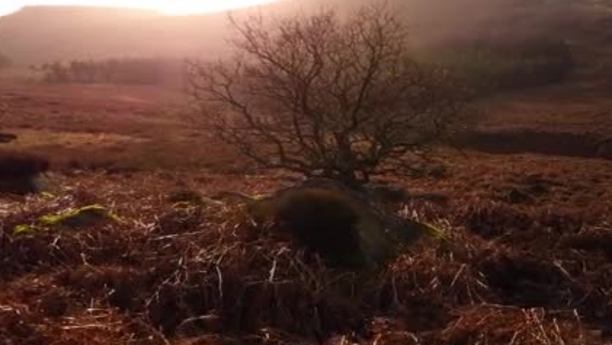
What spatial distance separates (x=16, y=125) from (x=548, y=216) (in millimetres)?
38143

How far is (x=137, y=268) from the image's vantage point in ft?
32.9

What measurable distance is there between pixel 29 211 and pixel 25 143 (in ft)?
88.2

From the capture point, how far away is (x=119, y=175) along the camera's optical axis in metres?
27.5

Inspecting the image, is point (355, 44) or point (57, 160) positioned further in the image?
point (57, 160)

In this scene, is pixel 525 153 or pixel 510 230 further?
pixel 525 153

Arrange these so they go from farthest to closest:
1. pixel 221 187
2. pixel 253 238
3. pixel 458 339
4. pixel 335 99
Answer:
pixel 221 187 → pixel 335 99 → pixel 253 238 → pixel 458 339

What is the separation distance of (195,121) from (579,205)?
1119 centimetres

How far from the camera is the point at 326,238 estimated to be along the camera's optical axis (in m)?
10.7

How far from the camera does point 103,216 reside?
12.0 metres

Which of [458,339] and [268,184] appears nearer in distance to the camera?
[458,339]

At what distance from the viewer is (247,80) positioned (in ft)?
66.3

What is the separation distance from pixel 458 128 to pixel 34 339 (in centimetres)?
1566

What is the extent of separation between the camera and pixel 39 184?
1686 centimetres

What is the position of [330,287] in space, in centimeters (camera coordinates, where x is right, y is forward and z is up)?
(32, 967, -146)

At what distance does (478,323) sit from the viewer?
28.0 feet

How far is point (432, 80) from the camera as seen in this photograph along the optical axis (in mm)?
20747

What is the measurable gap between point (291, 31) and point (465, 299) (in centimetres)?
1082

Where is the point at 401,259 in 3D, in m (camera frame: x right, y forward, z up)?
(1.36, 10.75, -1.24)

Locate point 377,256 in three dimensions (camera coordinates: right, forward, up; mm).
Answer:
(1016, 10801, -1200)

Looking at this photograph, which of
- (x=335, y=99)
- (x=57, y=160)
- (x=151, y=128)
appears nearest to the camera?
(x=335, y=99)

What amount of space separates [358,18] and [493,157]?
1858cm

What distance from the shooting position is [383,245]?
11.1m
